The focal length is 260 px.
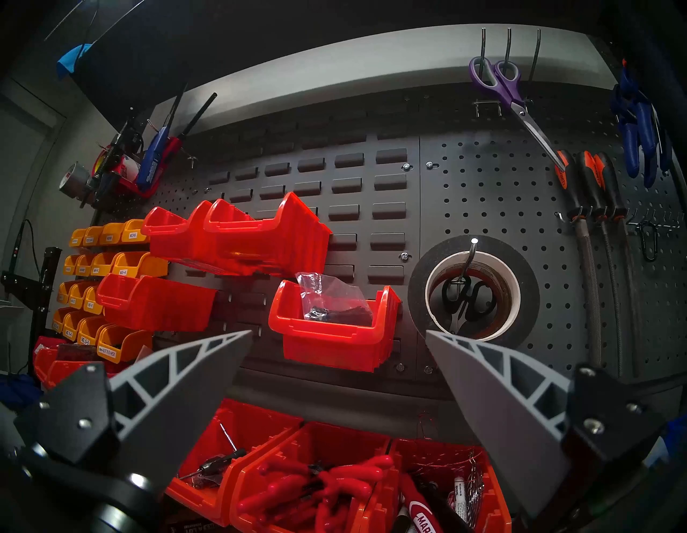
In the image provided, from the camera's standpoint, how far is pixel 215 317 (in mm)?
441

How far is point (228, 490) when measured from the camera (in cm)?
18.1

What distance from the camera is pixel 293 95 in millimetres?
680

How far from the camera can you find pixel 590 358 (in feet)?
0.871

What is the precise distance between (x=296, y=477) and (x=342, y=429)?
0.377ft

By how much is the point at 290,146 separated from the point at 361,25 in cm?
32.1

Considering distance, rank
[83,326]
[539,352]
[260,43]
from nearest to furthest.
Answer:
1. [539,352]
2. [83,326]
3. [260,43]

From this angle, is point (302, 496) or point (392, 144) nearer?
point (302, 496)

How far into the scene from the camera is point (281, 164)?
1.609 feet

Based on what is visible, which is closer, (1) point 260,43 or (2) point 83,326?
(2) point 83,326

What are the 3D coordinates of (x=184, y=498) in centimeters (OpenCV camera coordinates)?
(-13.8, 21.0, 18.4)

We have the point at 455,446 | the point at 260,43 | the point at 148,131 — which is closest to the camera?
the point at 455,446

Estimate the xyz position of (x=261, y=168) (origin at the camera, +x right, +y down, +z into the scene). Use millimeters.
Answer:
(-155, -191, 511)

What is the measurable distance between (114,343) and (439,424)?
593mm

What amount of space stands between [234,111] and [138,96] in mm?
318

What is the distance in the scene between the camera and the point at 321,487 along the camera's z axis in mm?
216

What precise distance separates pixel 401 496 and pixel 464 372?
213 millimetres

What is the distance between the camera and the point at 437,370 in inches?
12.61

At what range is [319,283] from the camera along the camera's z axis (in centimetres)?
27.3

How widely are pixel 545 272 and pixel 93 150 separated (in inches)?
49.67

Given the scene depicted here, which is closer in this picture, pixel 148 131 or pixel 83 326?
pixel 83 326

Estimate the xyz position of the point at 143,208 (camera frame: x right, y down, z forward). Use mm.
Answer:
(-503, -143, 614)

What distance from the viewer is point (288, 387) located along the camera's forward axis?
375 mm
